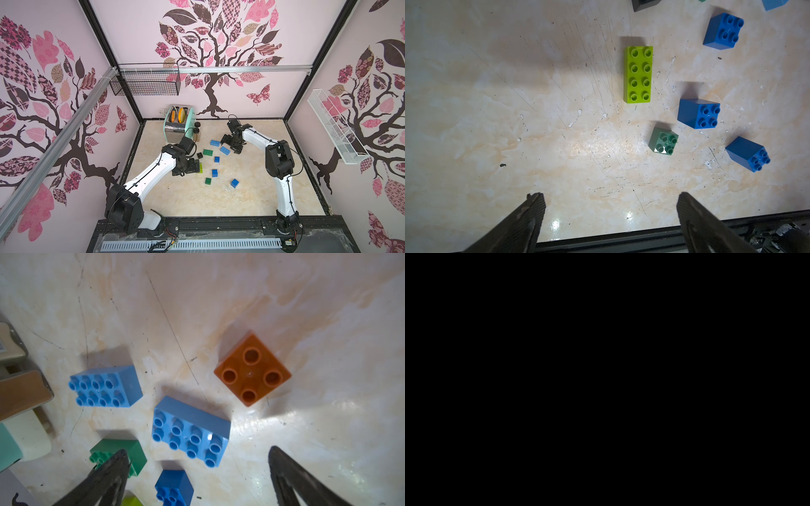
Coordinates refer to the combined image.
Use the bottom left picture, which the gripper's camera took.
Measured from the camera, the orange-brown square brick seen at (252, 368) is 3 in away.
